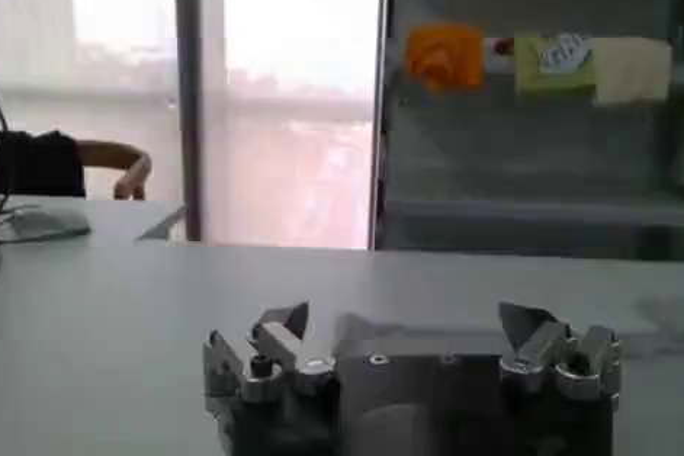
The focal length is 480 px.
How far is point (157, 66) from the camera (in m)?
1.732
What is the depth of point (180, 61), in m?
1.705
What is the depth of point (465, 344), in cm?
45.0
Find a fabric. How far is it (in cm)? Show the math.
Pixel: (443, 44)
Opposite edges: (407, 58), (482, 58)
Size in pixels = 482 - 407 = 75 px
Real size ≈ 17.8 cm
Depth = focal length × real size / size in pixels = 480 × 17.8 / 75 = 113.9 cm
